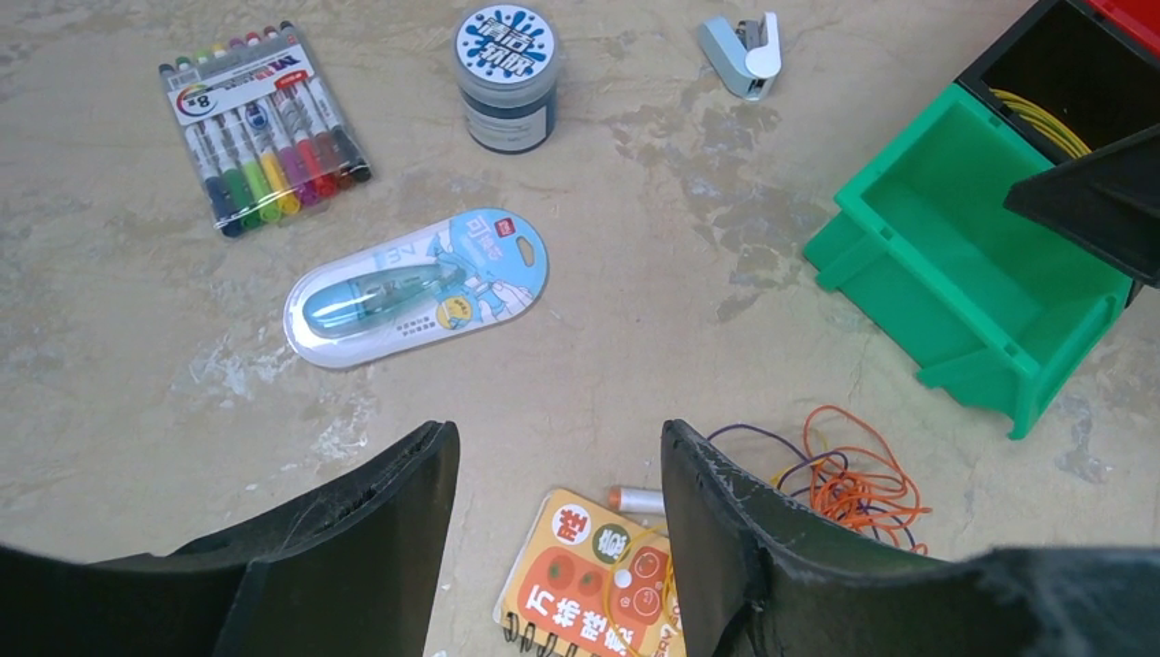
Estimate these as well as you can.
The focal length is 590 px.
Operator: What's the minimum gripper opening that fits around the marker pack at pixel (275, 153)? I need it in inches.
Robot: about 3.9in
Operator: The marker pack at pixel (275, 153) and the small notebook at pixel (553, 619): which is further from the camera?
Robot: the marker pack
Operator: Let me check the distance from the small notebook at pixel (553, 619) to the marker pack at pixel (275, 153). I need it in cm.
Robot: about 33.8cm
